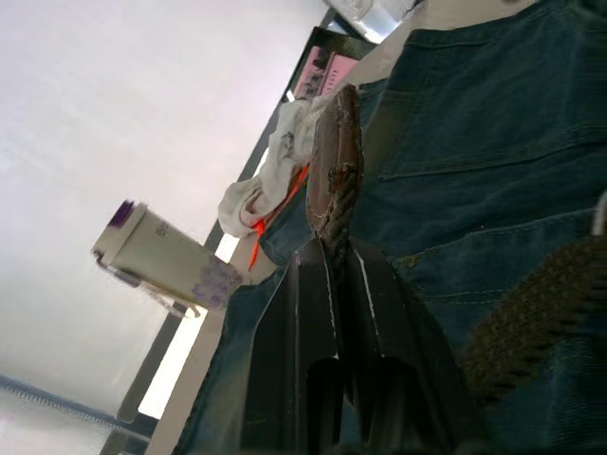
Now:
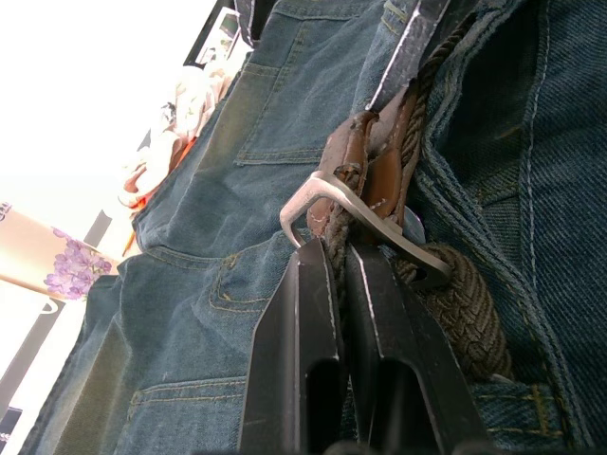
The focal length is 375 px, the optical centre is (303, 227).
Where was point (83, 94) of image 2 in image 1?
[195, 129]
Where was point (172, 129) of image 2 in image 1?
[290, 156]
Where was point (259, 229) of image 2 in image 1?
[440, 232]
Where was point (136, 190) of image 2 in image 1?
[254, 211]
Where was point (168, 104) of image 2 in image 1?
[288, 134]
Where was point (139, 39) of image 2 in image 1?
[240, 79]
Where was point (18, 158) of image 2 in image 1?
[145, 187]
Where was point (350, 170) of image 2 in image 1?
on the gripper
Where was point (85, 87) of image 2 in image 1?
[197, 123]
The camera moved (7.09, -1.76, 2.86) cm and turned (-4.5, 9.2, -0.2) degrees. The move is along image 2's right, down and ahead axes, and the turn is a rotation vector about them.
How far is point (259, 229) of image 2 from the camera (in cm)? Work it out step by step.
Same point in image 1: (440, 232)
Lens distortion: small
Corrected for the turn = (440, 232) rotated by (4.5, -9.2, 0.2) degrees = (375, 203)
Disparity in x = 375 - 259 = 116 px
Pixels from centre = 375 - 303 = 72 px
Depth = (focal length * move right - pixels from centre * move ahead) / disparity = (375 * 7.09 - 72 * 2.86) / 116 = (2658.75 - 205.92) / 116 = 2452.83 / 116 = 21.1 cm
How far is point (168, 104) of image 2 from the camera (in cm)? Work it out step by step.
Same point in image 1: (288, 134)
Lens distortion: small
Corrected for the turn = (288, 134) rotated by (4.5, -9.2, 0.2) degrees = (226, 100)
Disparity in x = 226 - 168 = 58 px
Pixels from centre = 226 - 303 = -77 px
Depth = (focal length * move right - pixels from centre * move ahead) / disparity = (375 * 7.09 - (-77) * 2.86) / 58 = (2658.75 - (-220.22)) / 58 = 2878.97 / 58 = 49.6 cm
